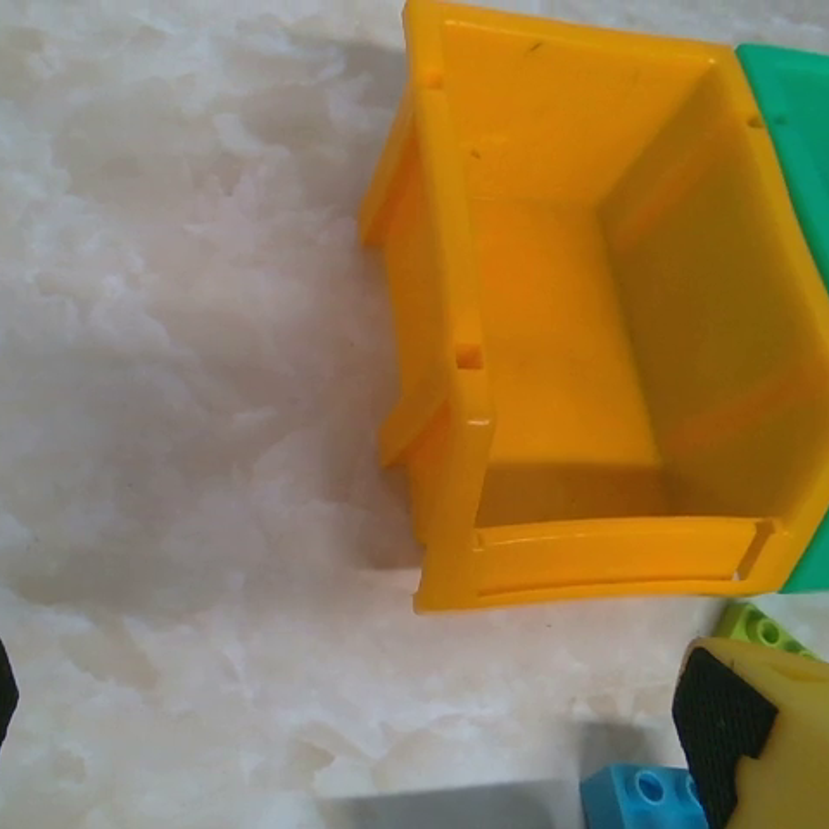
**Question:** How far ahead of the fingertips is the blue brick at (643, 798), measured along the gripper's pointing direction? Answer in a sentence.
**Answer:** Only counting the approach direction, the blue brick at (643, 798) is forward of the fingertip plane by 0.055m.

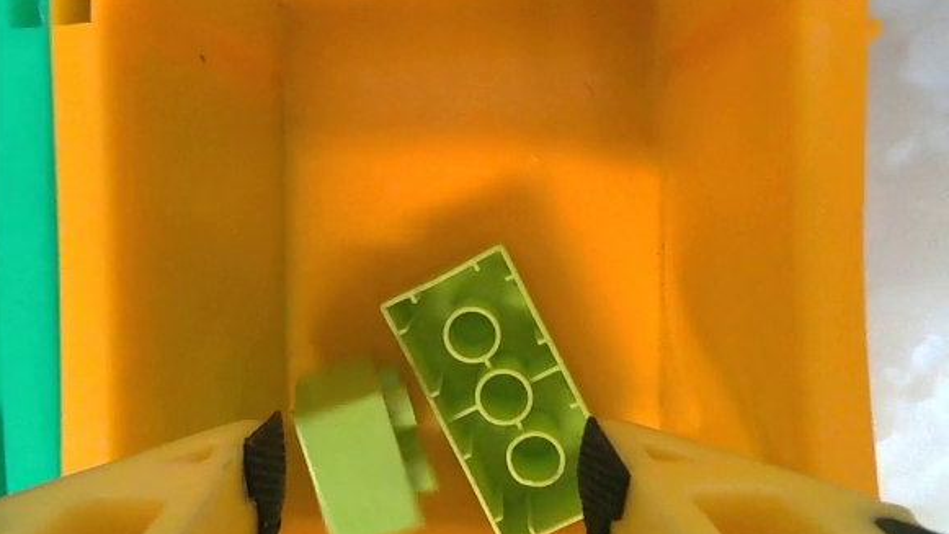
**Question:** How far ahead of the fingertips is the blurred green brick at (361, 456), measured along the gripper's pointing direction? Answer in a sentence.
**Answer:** Only counting the approach direction, the blurred green brick at (361, 456) is forward of the fingertip plane by 0.034m.

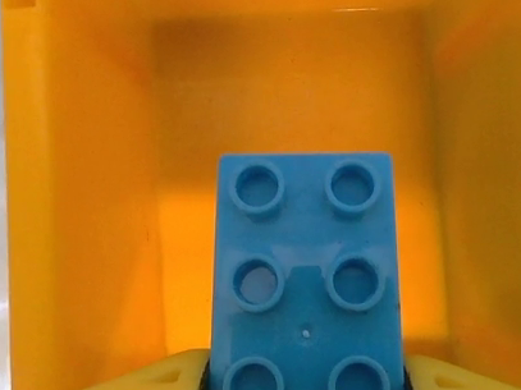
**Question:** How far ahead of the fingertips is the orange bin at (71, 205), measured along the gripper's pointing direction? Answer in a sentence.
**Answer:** Only counting the approach direction, the orange bin at (71, 205) is forward of the fingertip plane by 0.028m.

